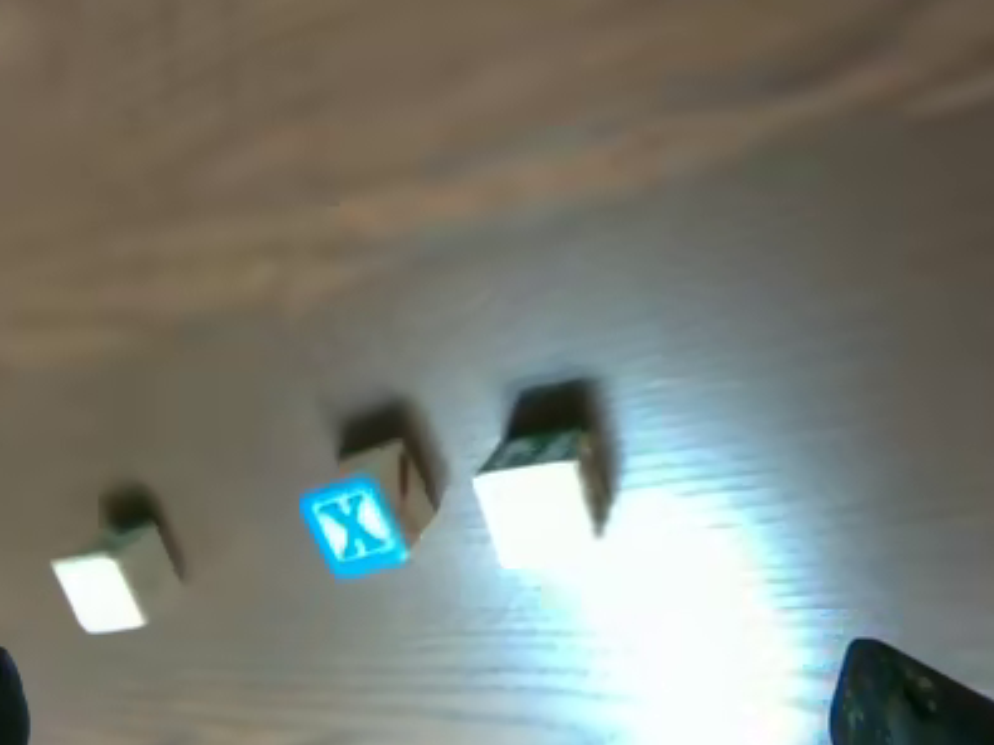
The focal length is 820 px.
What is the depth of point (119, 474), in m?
0.338
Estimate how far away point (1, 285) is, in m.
0.326
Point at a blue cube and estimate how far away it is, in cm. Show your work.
Pixel: (356, 529)
Edges: (333, 483), (376, 571)
Apparent span = √((376 − 333)² + (571 − 483)²) = 98 px
True span ≈ 3.2 cm
Distance from the camera = focal length × true span ÷ apparent span = 820 × 3.2 ÷ 98 = 26.8 cm
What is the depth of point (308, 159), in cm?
26.0
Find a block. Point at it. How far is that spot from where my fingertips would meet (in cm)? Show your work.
Where the fingertips would meet: at (411, 714), depth ≈ 9.5 cm
Block: at (122, 580), depth ≈ 31.5 cm
Forward = object depth − fingertip depth = 31.5 − 9.5 = 22.0 cm
Right of the fingertips ≈ -11.2 cm
Down from the fingertips ≈ 2.9 cm
Total distance = √(forward² + right² + down²) = √(22.0² + (-11.2)² + 2.9²) = 24.9 cm
